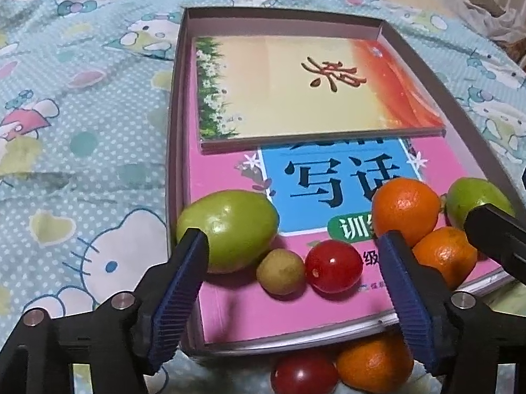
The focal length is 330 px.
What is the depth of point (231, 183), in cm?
20.0
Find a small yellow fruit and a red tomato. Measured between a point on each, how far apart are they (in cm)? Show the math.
Small yellow fruit: pixel (281, 271), depth ≈ 14.6 cm
Red tomato: pixel (334, 265), depth ≈ 15.1 cm
Offset in the image plane ≈ 2.5 cm
Depth offset = 15.1 − 14.6 = 0.5 cm
Distance = √(offset in the image plane² + depth offset²) = √(2.5² + 0.5²) = 2.5 cm
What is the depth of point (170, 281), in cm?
8.1
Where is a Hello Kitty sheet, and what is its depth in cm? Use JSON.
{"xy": [37, 159], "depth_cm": 17.0}
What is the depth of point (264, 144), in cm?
22.2
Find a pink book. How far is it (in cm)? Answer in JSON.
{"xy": [240, 308], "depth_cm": 14.8}
